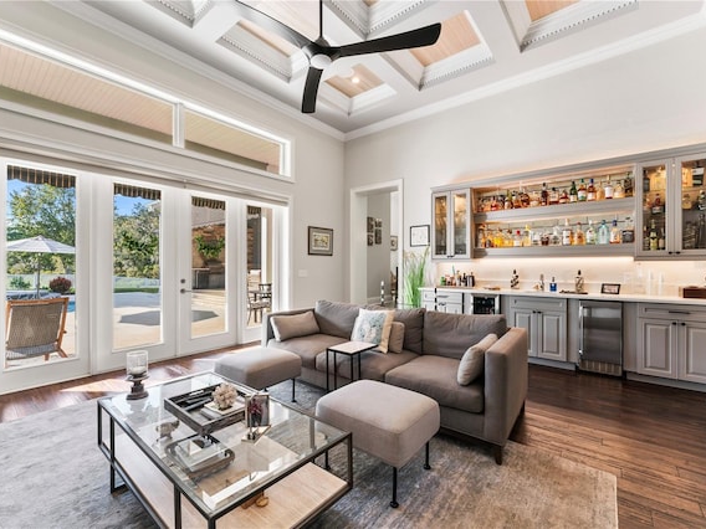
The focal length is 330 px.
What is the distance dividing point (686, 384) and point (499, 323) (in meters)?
2.27

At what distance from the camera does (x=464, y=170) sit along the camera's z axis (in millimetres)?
5223

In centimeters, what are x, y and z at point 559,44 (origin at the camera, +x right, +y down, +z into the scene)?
(240, -257, 398)

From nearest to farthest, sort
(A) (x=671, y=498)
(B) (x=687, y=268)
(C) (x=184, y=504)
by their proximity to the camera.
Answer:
(C) (x=184, y=504), (A) (x=671, y=498), (B) (x=687, y=268)

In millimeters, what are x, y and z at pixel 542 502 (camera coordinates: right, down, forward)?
(998, 1259, 1804)

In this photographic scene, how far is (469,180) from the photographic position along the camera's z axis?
202 inches

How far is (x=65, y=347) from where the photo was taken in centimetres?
344

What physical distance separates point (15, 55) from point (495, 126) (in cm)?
557

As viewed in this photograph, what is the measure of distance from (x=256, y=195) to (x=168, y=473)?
4.22 metres

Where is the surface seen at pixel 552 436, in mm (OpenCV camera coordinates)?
(1455, 1260, 2499)

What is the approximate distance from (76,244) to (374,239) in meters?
5.46

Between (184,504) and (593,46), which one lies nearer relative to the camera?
(184,504)

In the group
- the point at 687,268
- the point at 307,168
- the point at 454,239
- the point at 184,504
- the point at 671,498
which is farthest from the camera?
the point at 307,168

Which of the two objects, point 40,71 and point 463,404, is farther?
point 40,71

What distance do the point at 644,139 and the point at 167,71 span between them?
5.63m

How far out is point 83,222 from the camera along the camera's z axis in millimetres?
3542

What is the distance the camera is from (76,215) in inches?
138

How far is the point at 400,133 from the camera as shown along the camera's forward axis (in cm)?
587

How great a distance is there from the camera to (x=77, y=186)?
3497mm

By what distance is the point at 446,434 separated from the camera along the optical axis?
94.4 inches

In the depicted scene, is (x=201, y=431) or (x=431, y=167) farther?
(x=431, y=167)

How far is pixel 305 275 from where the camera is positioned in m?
5.82

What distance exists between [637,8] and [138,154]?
5.48 m
